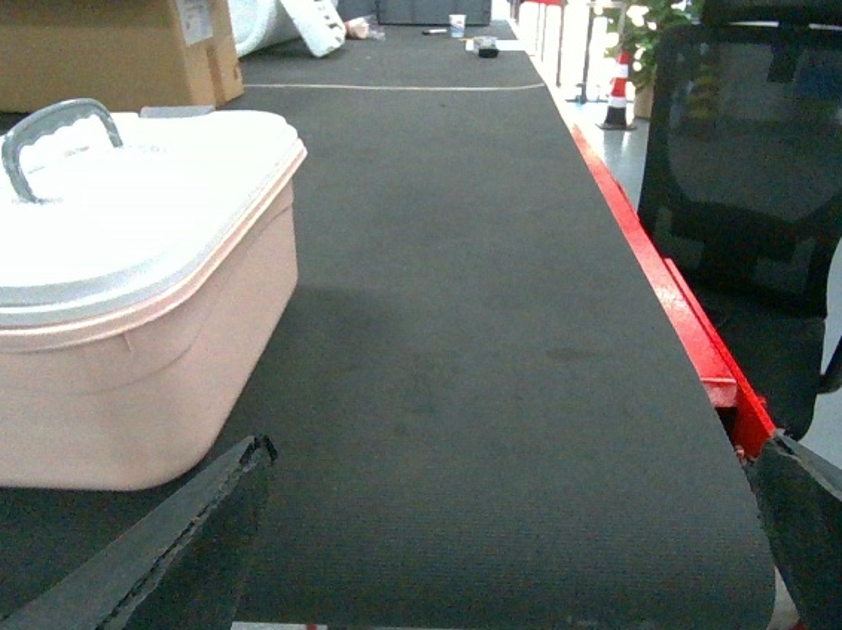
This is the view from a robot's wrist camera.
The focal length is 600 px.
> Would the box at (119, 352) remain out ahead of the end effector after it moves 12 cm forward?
Yes
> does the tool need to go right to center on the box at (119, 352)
No
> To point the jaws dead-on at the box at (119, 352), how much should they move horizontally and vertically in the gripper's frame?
Left by 17.6 cm, down by 9.1 cm
